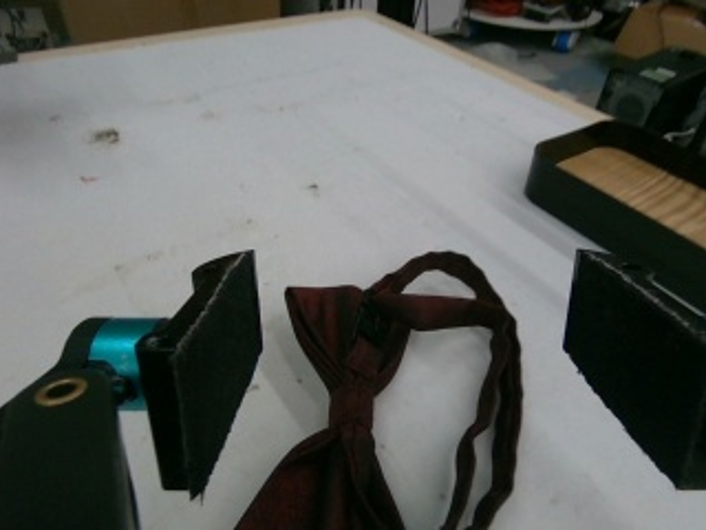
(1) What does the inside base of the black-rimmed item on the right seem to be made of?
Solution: Wood
(2) Which sits in front relative to the camera, the point at (429, 319) or the point at (314, 246)?
Solution: point at (429, 319)
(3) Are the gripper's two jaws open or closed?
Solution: Open
(4) Check whether the distance from the camera to the point at (71, 160) exceeds 200 millimeters.
Solution: Yes.
(5) From where this photo was taken, how far away is the tray @ (667, 208) in mm? A rough figure will do. Leave out the unit.
Solution: 279
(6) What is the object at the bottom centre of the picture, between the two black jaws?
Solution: It is a dark red bow tie with a strap.
